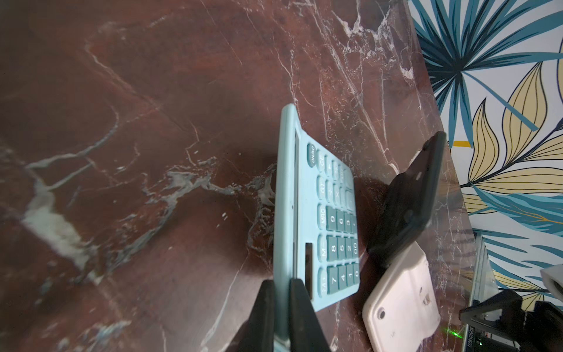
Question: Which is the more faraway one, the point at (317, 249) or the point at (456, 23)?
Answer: point at (456, 23)

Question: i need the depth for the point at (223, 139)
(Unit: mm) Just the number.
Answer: 151

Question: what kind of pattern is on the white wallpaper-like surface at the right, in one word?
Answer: leaves

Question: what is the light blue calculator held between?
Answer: the dark gripper fingers

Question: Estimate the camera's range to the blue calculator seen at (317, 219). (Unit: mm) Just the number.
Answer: 129

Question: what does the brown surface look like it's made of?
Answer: it looks like polished marble or a similar stone.

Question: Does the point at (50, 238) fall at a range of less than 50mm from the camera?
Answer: No

